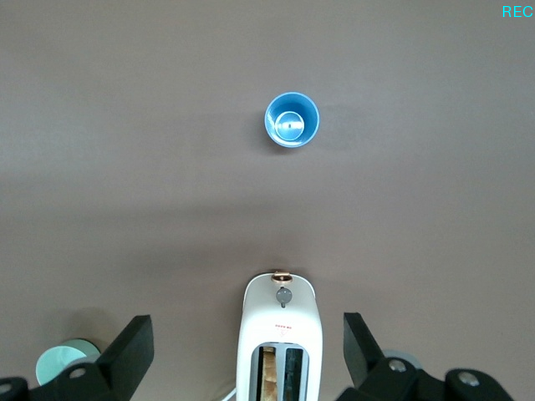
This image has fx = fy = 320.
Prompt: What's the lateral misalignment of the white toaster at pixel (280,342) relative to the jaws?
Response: 3.0 centimeters to the right

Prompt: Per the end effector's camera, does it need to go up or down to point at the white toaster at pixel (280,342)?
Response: down

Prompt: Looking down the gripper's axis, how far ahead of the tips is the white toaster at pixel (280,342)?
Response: roughly 30.3 centimeters

